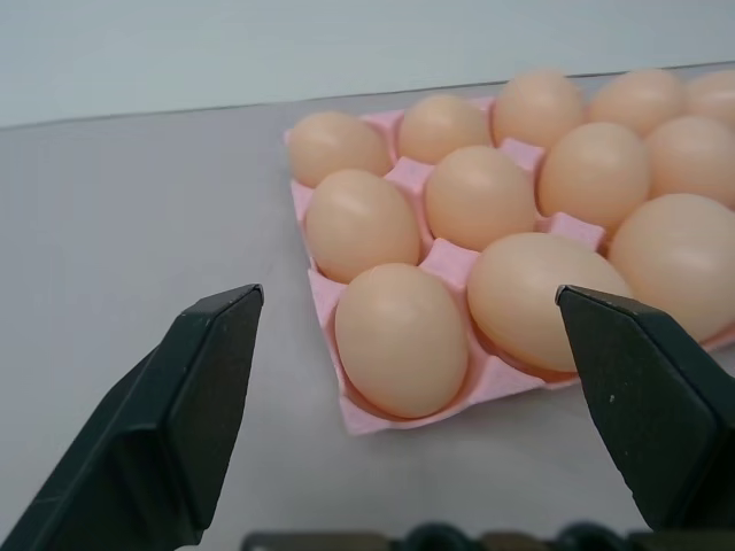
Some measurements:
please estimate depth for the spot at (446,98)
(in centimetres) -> 18.3 cm
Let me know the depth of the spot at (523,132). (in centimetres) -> 18.6 cm
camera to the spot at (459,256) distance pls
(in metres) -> 0.147 m
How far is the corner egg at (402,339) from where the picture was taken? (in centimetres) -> 12.7 cm
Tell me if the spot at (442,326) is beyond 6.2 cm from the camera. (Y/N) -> Y
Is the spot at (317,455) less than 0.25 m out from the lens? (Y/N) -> Y
